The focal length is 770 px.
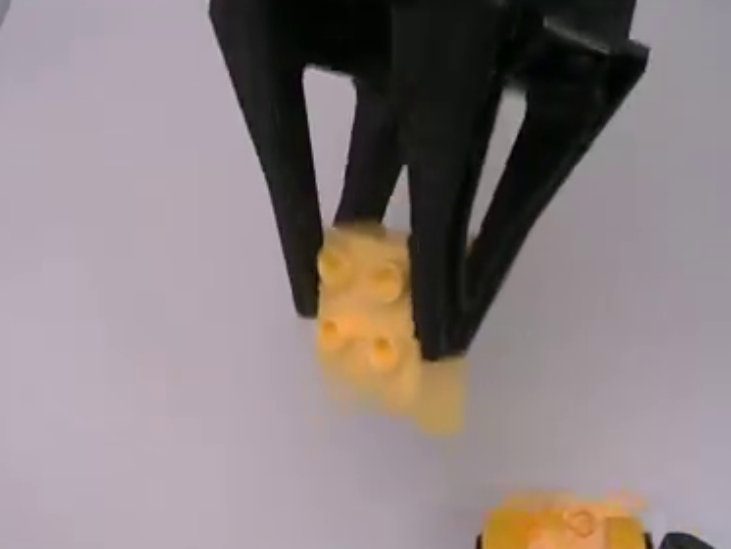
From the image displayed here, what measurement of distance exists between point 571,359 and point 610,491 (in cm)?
5.6

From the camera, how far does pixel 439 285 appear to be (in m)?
0.154

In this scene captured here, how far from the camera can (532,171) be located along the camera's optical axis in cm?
16.9

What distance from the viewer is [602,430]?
0.311 m

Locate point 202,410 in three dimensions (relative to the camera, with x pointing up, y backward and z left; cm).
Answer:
(-6.5, -35.8, 7.8)

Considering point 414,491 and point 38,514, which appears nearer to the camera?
point 414,491

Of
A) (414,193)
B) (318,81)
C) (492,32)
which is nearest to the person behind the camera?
(492,32)

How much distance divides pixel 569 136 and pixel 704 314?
0.614 feet

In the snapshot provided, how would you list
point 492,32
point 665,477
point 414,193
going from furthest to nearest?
point 665,477 > point 414,193 > point 492,32

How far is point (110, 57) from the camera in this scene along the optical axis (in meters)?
0.485

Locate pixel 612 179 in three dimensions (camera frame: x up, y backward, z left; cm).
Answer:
(4.3, -36.0, -11.2)

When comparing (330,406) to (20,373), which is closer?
(330,406)

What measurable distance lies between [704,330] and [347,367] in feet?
0.654

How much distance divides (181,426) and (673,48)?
0.298 metres

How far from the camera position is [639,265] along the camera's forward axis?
33.8 centimetres

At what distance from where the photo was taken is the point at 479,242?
0.555 ft

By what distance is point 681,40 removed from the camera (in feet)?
1.257

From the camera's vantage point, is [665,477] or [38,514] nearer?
[665,477]

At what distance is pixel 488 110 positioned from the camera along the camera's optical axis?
13.5 centimetres

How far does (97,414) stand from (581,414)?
228 mm

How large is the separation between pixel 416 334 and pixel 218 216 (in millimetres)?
263

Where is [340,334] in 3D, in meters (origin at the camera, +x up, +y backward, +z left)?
(-0.014, -0.176, 0.006)

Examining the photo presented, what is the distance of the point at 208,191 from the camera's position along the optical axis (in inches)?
16.36
